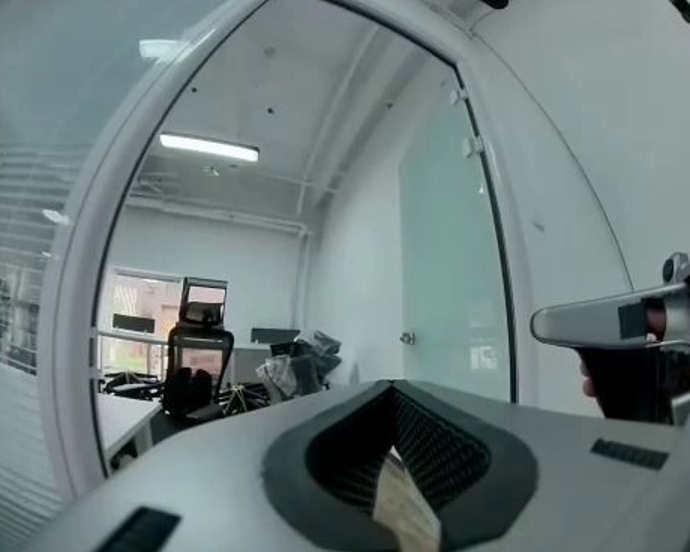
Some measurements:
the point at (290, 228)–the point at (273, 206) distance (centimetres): 58.3
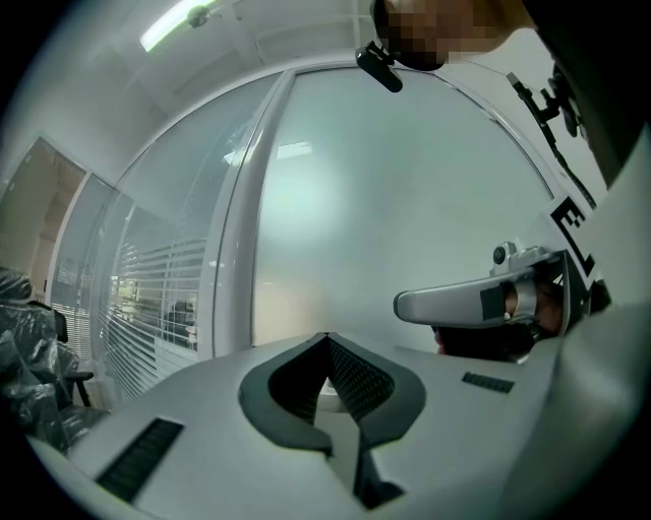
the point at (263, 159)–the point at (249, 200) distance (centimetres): 11.9
